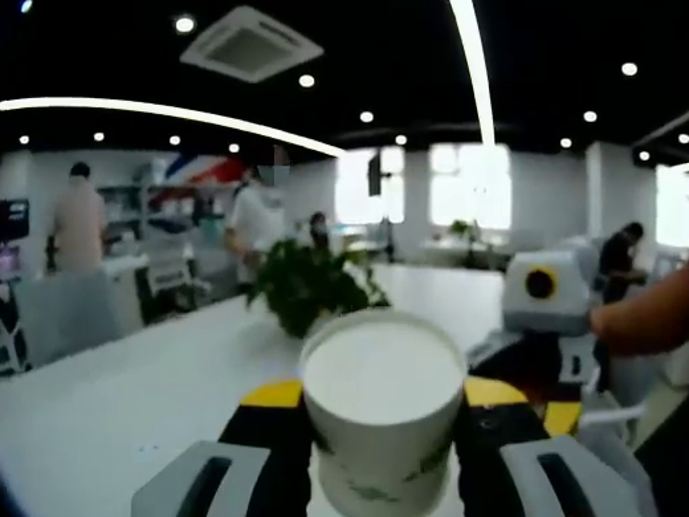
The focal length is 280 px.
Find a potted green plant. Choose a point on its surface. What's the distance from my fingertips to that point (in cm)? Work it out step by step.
Where the fingertips would meet: pixel (368, 370), depth ≈ 12.4 cm
Potted green plant: pixel (306, 285), depth ≈ 68.7 cm
Ahead = object depth - fingertip depth = 68.7 - 12.4 = 56.3 cm
Right of the fingertips ≈ -16.5 cm
Down from the fingertips ≈ 0.9 cm
Straight-line distance = √(ahead² + right² + down²) = √(56.3² + (-16.5)² + 0.9²) = 58.7 cm
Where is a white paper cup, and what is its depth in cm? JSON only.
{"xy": [382, 371], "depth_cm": 8.1}
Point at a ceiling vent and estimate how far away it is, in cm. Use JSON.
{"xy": [247, 47], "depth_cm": 156.8}
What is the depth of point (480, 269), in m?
3.066
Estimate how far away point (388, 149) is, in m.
5.796
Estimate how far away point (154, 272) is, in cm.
211.0
